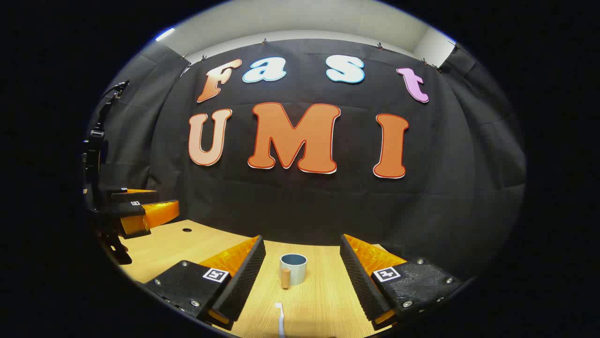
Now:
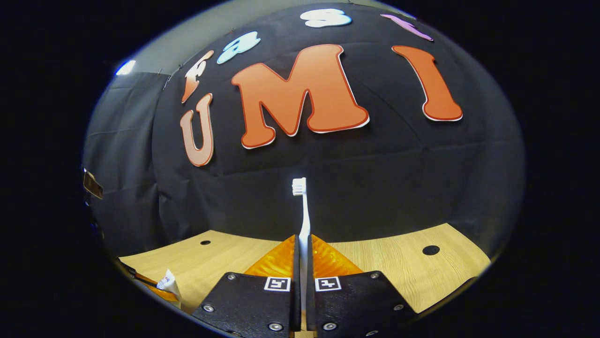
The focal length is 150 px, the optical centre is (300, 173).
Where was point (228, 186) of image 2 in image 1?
[223, 188]
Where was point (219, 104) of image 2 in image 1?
[235, 122]
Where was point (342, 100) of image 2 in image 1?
[324, 153]
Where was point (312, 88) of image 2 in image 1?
[308, 140]
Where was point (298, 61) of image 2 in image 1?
[306, 114]
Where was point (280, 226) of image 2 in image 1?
[256, 225]
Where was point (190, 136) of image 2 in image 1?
[197, 137]
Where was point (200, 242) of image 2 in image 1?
[182, 229]
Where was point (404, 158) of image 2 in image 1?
[351, 196]
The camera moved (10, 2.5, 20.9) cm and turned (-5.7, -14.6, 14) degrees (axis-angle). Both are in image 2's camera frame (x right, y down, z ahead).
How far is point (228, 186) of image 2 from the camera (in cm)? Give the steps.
Match in image 1: (223, 188)
Lens distortion: too large to triangulate
Depth: about 52.8 cm
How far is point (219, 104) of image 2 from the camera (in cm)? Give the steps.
Match in image 1: (235, 122)
Lens distortion: too large to triangulate
Depth: about 43.8 cm
